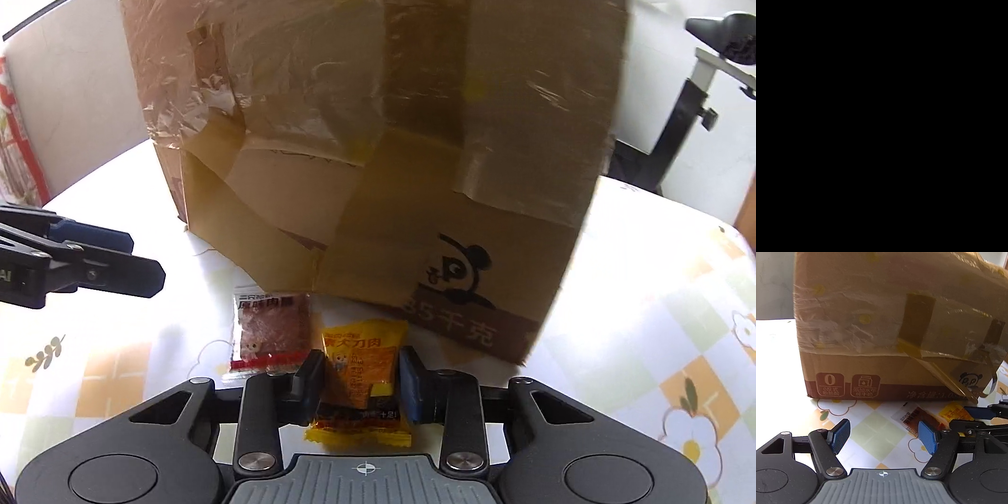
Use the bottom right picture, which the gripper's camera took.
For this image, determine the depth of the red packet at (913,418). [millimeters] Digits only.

230

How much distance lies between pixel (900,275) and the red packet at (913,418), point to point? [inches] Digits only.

7.2

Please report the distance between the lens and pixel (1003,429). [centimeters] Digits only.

14.8

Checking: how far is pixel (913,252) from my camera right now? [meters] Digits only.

0.106

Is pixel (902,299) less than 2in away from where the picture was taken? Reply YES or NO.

NO.

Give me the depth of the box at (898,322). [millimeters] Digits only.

155

